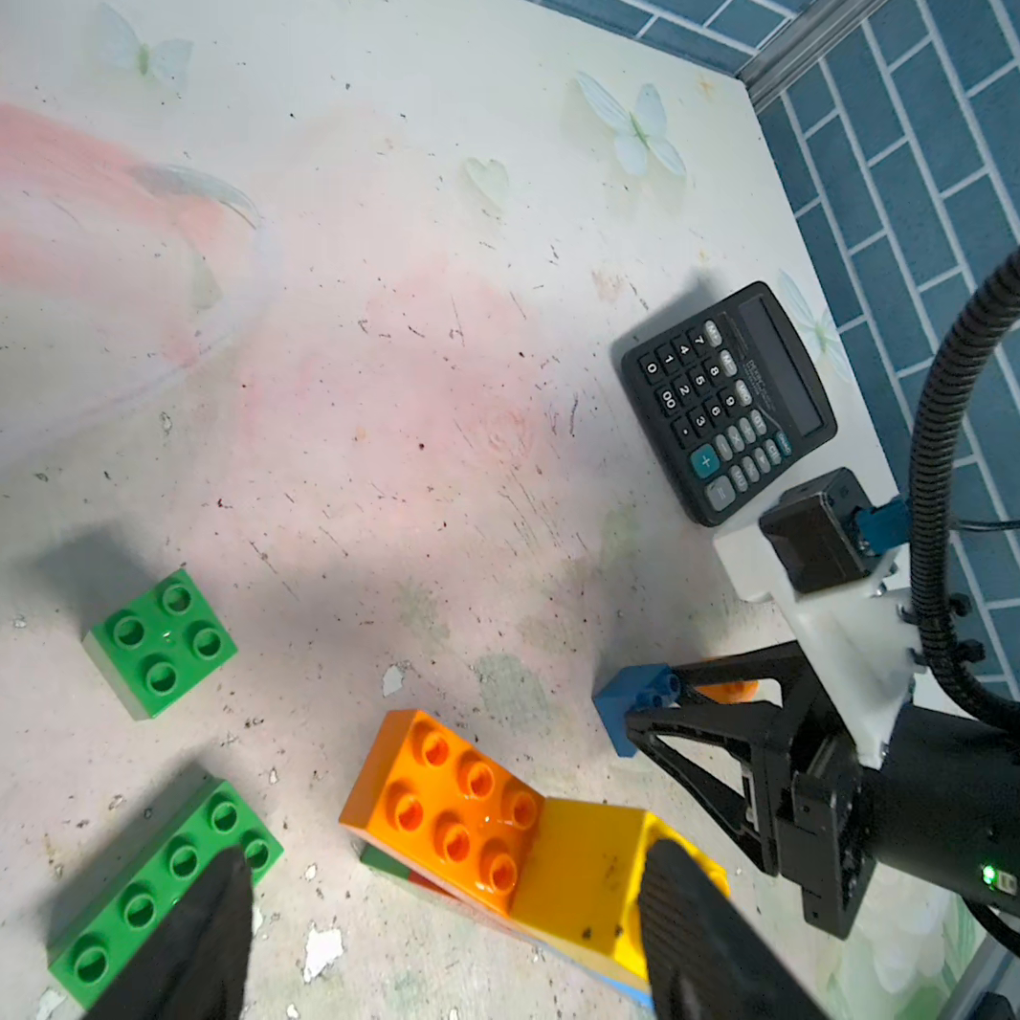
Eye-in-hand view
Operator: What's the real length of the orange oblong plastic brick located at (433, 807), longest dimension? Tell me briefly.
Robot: Looks like 5.1 centimeters.
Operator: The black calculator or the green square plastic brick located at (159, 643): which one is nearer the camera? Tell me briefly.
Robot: The green square plastic brick is closest.
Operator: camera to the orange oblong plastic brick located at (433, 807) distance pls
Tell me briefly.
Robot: It's about 16.9 centimeters away.
